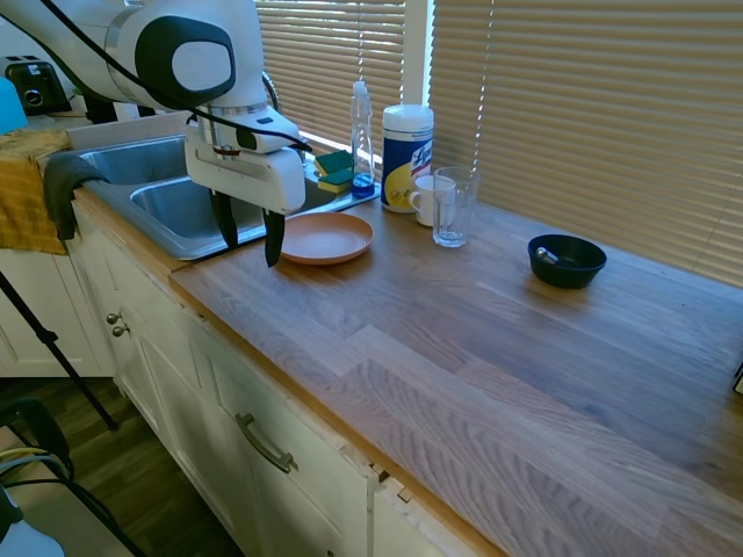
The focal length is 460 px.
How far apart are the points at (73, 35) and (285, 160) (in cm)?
23.9
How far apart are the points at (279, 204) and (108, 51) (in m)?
0.229
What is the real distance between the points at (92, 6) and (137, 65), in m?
0.111
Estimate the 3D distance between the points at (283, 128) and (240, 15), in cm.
12.2
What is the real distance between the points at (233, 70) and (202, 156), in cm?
17.0
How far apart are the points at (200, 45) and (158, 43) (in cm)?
4.0
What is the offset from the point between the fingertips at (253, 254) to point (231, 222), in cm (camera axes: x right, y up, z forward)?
-3.2, 4.8, -0.2
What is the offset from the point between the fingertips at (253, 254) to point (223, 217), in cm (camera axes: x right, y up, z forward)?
-4.0, 5.3, -1.5
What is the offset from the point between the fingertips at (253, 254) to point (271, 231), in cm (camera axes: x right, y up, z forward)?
4.0, 2.8, -6.7
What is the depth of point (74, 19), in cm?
46.1
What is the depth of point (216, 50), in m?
0.464
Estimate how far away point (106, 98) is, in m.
0.511
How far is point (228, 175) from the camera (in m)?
0.610
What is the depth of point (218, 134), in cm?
54.9
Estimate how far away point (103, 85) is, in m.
0.478
